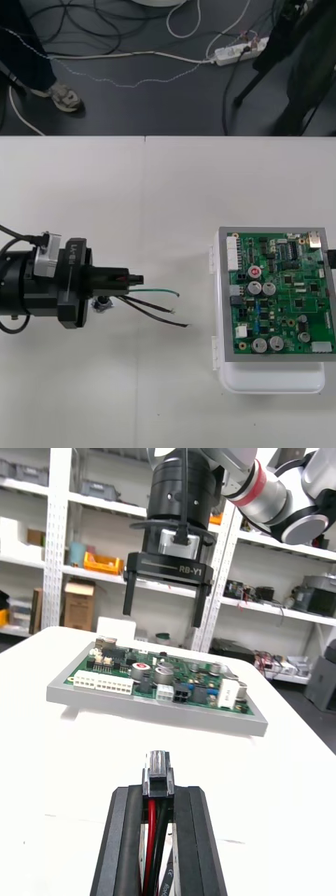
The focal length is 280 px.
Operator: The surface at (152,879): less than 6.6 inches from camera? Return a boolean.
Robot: True
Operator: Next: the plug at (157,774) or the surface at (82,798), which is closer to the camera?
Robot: The plug at (157,774)
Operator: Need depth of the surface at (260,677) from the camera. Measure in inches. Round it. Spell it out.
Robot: Thirty-six inches
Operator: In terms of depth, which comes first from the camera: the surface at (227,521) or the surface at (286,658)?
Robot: The surface at (227,521)
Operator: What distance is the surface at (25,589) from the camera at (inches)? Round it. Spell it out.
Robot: One hundred four inches
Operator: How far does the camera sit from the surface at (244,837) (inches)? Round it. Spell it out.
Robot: Twelve inches
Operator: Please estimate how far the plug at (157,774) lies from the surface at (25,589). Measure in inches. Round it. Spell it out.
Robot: One hundred seventeen inches
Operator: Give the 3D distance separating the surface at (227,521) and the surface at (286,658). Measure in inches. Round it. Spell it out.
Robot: Sixty-four inches
